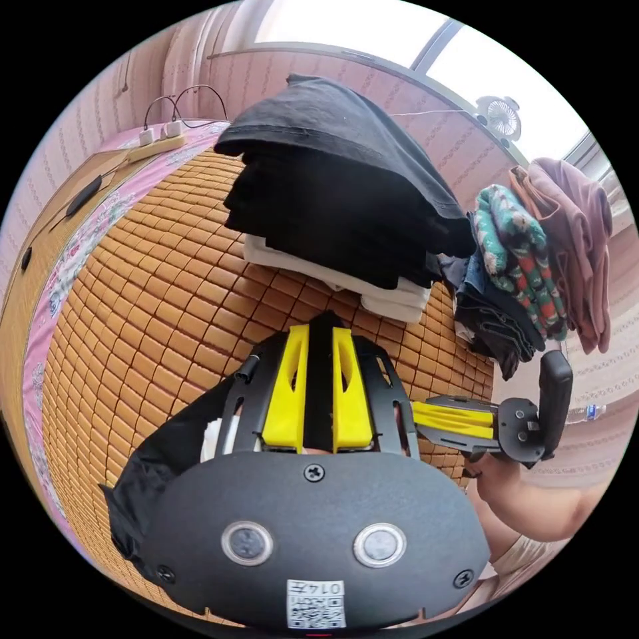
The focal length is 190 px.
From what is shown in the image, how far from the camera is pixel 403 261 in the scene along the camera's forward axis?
19.8cm

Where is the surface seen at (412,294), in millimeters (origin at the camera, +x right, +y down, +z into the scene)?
(122, -43, 237)

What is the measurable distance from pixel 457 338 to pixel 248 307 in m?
0.389

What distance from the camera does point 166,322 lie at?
20.4 cm

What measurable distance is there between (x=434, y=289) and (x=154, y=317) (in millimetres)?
499

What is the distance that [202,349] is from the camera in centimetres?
21.0

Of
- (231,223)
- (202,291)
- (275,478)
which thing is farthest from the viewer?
(202,291)

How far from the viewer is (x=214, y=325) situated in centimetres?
22.2

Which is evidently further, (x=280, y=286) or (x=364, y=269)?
(x=280, y=286)

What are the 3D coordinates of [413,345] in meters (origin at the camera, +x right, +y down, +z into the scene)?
(0.150, 0.033, 0.290)

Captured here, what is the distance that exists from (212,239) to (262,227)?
139 mm

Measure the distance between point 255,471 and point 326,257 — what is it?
200 millimetres

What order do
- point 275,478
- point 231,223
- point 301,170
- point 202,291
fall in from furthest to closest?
point 202,291, point 231,223, point 301,170, point 275,478

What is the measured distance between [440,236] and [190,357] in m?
0.318

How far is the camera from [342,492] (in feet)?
0.130

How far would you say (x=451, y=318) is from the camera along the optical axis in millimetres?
337

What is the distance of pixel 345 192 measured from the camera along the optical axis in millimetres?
148

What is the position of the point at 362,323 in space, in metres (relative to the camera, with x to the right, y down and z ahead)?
(0.059, -0.003, 0.277)

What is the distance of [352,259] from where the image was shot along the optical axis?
0.662ft

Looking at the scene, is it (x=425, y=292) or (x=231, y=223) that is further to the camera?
(x=425, y=292)

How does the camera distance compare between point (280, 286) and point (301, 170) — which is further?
point (280, 286)

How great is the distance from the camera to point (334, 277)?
0.237 metres

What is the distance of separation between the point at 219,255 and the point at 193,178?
0.263 metres
